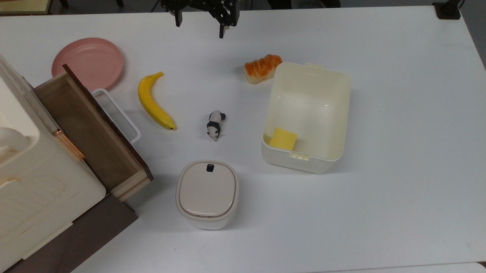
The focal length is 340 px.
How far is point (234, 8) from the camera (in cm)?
62.1
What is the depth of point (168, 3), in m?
0.655
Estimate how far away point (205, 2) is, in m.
0.613
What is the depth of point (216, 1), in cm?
61.6
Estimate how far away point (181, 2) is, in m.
0.632
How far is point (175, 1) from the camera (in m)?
0.664
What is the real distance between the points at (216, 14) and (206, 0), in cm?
3.3
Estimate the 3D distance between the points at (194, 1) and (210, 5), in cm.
3.4
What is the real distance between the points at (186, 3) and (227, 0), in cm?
7.9
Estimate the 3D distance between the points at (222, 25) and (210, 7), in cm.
4.9
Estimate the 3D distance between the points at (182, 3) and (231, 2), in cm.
9.6
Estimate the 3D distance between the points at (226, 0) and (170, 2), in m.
0.119
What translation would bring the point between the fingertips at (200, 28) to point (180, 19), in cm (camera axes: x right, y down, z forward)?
-4.0, -1.7, -0.4
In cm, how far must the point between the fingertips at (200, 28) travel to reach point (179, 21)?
4.5
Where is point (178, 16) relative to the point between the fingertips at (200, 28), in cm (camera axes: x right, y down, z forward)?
-4.1, -1.7, -2.2
